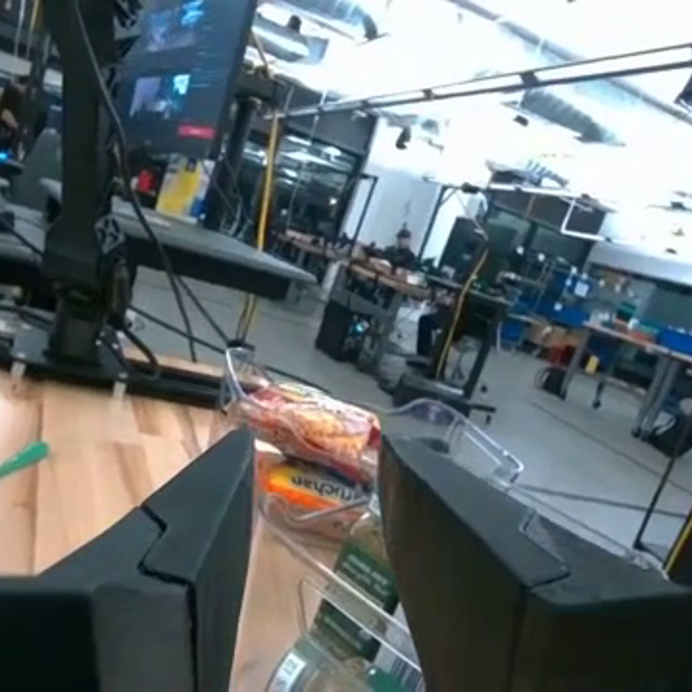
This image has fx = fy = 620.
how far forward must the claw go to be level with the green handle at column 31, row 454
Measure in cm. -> 30.9 cm.
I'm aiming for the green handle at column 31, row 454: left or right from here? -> Left.
